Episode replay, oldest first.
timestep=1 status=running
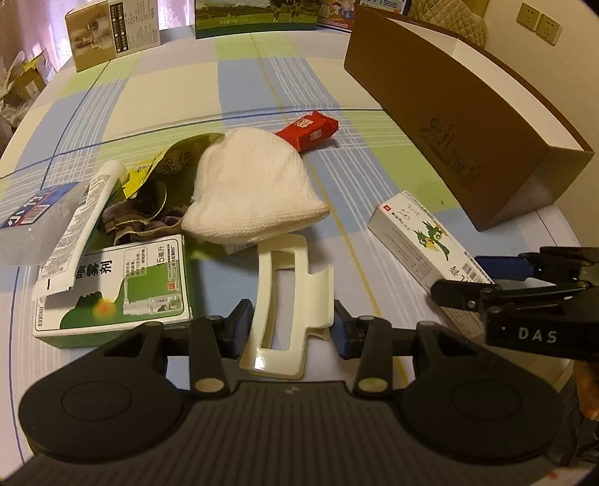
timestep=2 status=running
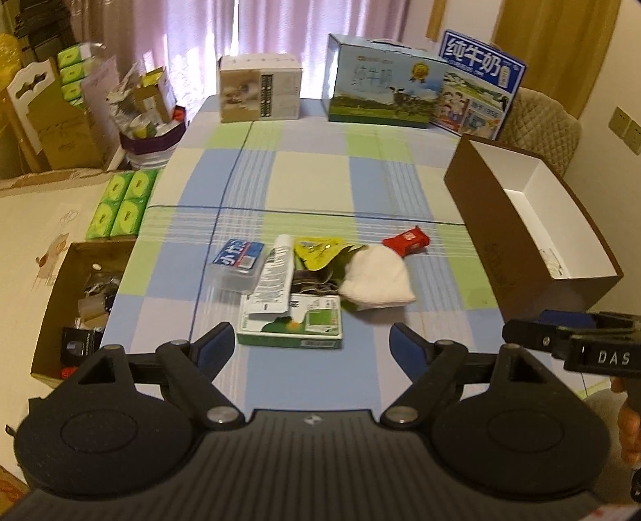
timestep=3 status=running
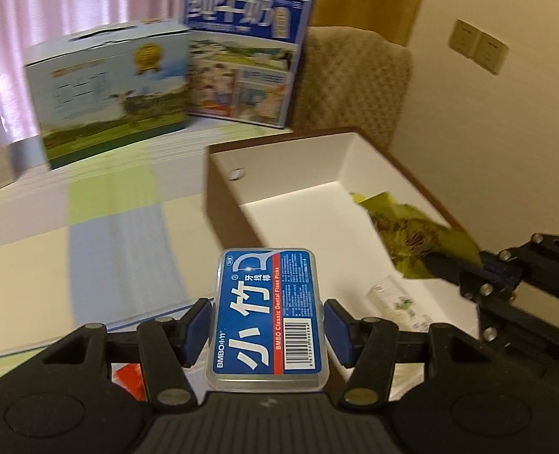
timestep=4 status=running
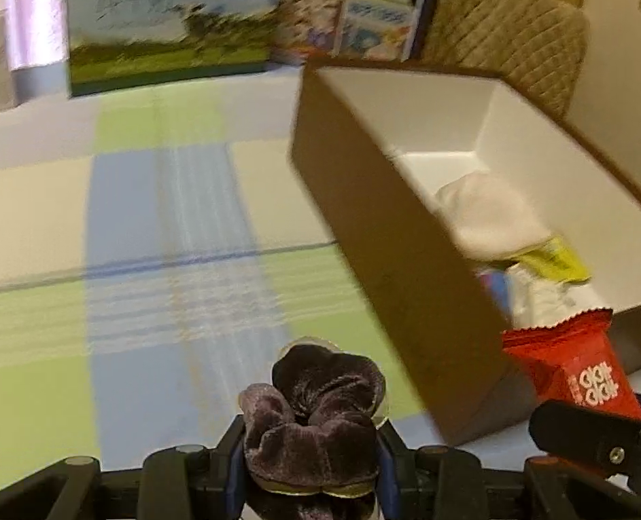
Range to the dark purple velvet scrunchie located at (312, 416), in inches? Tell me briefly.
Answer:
5.1 inches from the camera.
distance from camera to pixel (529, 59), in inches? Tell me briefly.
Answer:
Roughly 33.6 inches from the viewpoint.
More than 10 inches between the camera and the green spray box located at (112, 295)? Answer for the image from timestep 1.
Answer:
Nope.
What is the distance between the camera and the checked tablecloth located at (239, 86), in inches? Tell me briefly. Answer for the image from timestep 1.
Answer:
It's 12.7 inches away.
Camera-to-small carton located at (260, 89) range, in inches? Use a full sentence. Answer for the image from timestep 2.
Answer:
The camera is 22.5 inches from the small carton located at (260, 89).
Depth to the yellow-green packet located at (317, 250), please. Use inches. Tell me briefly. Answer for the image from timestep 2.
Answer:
Depth: 15.2 inches.
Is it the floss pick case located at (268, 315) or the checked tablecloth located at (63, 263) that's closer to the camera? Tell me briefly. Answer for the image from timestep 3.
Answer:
That would be the floss pick case.
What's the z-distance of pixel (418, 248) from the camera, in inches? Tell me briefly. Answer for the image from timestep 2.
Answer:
18.1 inches, roughly.
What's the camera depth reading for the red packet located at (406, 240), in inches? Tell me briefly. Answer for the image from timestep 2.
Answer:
Depth: 17.2 inches.
